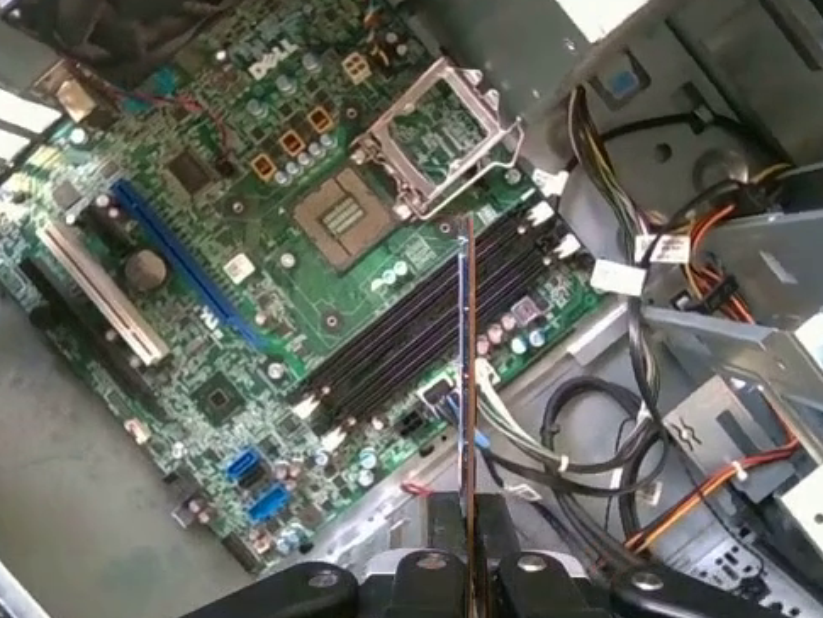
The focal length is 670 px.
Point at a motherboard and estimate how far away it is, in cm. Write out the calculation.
Location: (233, 250)
Opposite edges: (101, 397), (493, 99)
Apparent size = sqrt((493 - 101)^2 + (397 - 99)^2) = 492 px
True size ≈ 25.0 cm
Depth = focal length * true size / apparent size = 670 * 25.0 / 492 = 34.0 cm
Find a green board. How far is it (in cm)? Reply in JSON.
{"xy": [270, 70], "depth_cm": 33.9}
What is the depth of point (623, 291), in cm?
31.9
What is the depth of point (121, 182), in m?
0.34
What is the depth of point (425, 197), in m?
0.34
